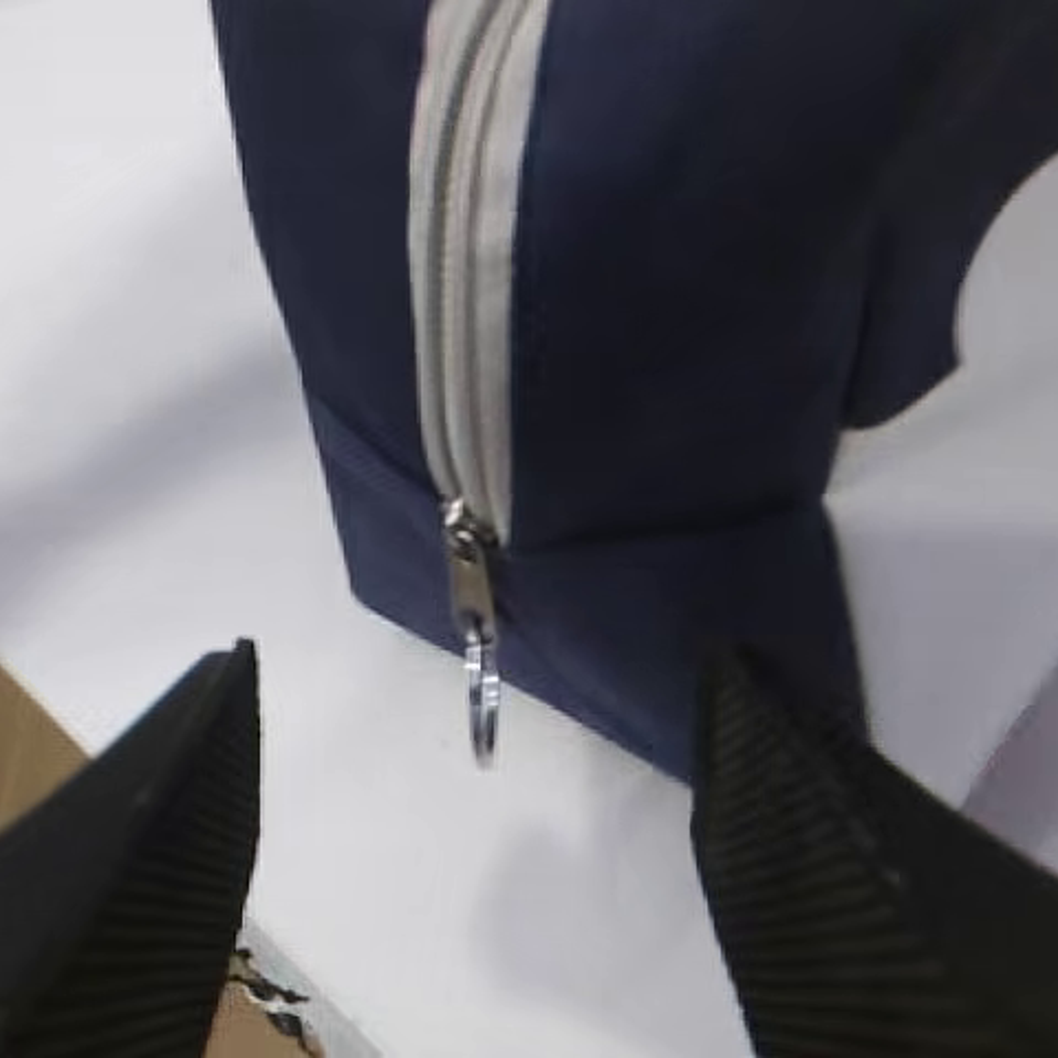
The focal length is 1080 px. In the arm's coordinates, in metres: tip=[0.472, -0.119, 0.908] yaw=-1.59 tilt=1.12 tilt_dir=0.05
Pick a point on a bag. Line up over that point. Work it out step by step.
Bag: pixel (695, 285)
Where the gripper would land: (548, 1003)
Gap right in the picture ≈ 0.031 m
Gap up in the picture ≈ 0.048 m
Picture right, in the arm's axes = (cos(yaw), sin(yaw)) = (cos(-1.59), sin(-1.59)) = (-0.019, -1.000)
Picture up, in the arm's axes = (-sin(yaw), cos(yaw)) = (1.000, -0.019)
Move = gap right × picture right + gap up × picture up = 0.031 × (-0.019, -1.000) + 0.048 × (1.000, -0.019) = (0.047, -0.032) m
New position = tip + move = (0.472, -0.119) + (0.047, -0.032) = (0.519, -0.151) m
Length of the move = √(0.047² + (-0.032)²) = 0.057 m
Already lined up (within 0.02 m)? 0.057 ≥ 0.02, so no
